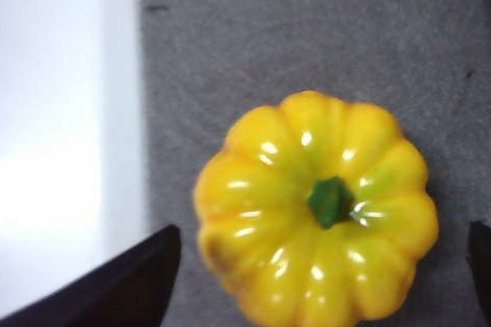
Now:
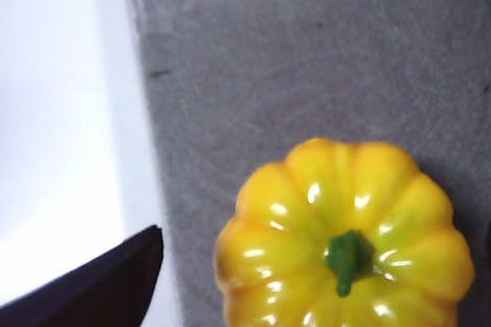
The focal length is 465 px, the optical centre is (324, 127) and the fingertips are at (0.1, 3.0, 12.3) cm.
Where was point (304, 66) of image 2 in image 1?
[302, 25]
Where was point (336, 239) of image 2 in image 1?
[320, 183]
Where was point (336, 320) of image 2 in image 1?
[309, 256]
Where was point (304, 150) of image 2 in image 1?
[300, 98]
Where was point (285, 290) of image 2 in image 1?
[265, 222]
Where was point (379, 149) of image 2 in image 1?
[371, 109]
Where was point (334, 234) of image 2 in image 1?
[319, 178]
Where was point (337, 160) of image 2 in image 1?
[332, 112]
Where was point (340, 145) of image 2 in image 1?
[335, 100]
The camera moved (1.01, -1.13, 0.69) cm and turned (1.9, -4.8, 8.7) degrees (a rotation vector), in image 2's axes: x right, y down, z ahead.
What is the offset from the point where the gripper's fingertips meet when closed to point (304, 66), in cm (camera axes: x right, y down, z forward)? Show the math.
In image 1: (302, 25)
Lens distortion: small
With the camera's turn undone = (302, 25) rotated by (-1.9, 4.8, -8.7) degrees = (327, 43)
Shift in x = 327 − 304 = 23 px
Pixels from centre = 327 − 324 = 3 px
Depth = (focal length × move right − pixels from centre × move ahead) ÷ shift = (465 × 1.01 − 3 × 0.69) ÷ 23 = (469.65 − 2.07) ÷ 23 = 467.58 ÷ 23 = 20.3 cm
Right of the camera = (x − centre x) × depth ÷ focal length = (304 − 324) × 20.3 ÷ 465 = -0.9 cm
Down from the camera = (y − centre y) × depth ÷ focal length = (66 − 127) × 20.3 ÷ 465 = -2.7 cm
From the fingertips = (right, down, depth) − fingertips = (-0.9, -2.7, 20.3) − (0.1, 3.0, 12.3) = (-1.0, -5.7, 8.0) cm
If I closed now, would that point be between the fingertips? no
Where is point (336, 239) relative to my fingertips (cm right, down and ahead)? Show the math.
In image 1: (320, 183)
Lens distortion: small
With the camera's turn undone = (320, 183) rotated by (-1.9, 4.8, -8.7) degrees = (369, 196)
Shift in y = 196 − 239 = -43 px
Pixels from centre = 196 − 127 = 69 px
Depth = (focal length × move down − pixels from centre × move ahead) ÷ shift = (465 × (-1.13) − 69 × 0.69) ÷ (-43) = (-525.45 − 47.61) ÷ (-43) = -573.06 ÷ (-43) = 13.3 cm
Right of the camera = (x − centre x) × depth ÷ focal length = (336 − 324) × 13.3 ÷ 465 = 0.3 cm
Down from the camera = (y − centre y) × depth ÷ focal length = (239 − 127) × 13.3 ÷ 465 = 3.2 cm
From the fingertips = (right, down, depth) − fingertips = (0.3, 3.2, 13.3) − (0.1, 3.0, 12.3) = (0.2, 0.2, 1.0) cm
If I closed now, would that point be between the fingertips? maybe
